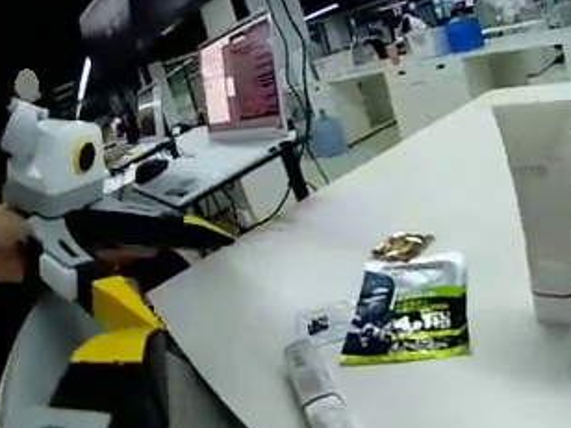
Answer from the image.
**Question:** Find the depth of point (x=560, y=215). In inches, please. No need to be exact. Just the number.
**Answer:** 8

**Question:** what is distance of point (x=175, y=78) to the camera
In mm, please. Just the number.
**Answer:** 4629

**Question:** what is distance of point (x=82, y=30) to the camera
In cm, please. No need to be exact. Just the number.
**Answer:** 162

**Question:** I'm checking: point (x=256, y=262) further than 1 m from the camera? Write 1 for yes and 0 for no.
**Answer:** 0

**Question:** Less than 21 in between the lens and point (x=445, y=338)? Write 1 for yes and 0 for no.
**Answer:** 1

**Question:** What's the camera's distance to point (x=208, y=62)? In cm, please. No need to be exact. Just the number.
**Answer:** 88

